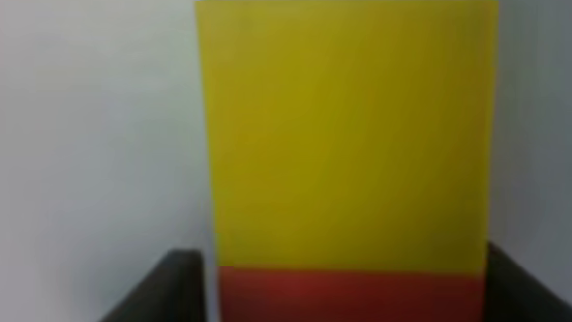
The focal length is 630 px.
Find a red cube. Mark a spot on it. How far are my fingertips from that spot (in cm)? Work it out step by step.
Where the fingertips would meet: at (315, 274), depth ≈ 12.0 cm
Red cube: at (347, 317), depth ≈ 10.3 cm
Forward = object depth - fingertip depth = 10.3 - 12.0 = -1.7 cm
Right of the fingertips ≈ 0.5 cm
Down from the fingertips ≈ 0.3 cm
Distance = √(forward² + right² + down²) = √((-1.7)² + 0.5² + 0.3²) = 1.8 cm
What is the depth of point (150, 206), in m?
0.134
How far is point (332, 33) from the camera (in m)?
0.089
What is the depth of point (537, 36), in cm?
12.1
